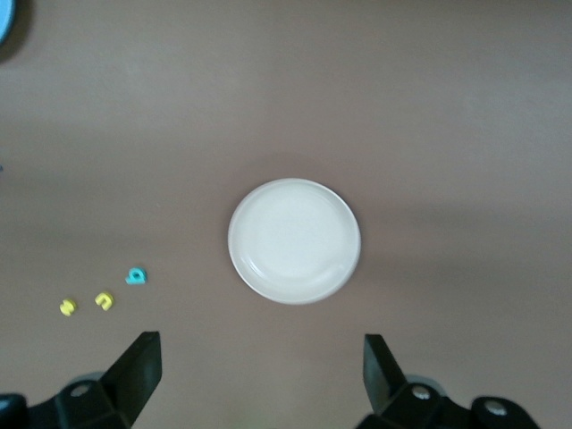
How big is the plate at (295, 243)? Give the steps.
True size ≈ 20.0 cm
Edges: (228, 241), (359, 241)
Apparent size = 359 - 228 = 131 px
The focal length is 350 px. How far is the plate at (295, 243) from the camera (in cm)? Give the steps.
Depth = focal length · true size / apparent size = 350 · 20.0 / 131 = 53.4 cm
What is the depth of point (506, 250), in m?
0.536
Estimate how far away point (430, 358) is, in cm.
58.4
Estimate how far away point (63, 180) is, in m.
0.547
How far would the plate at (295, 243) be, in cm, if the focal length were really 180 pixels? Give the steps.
Depth = focal length · true size / apparent size = 180 · 20.0 / 131 = 27.5 cm
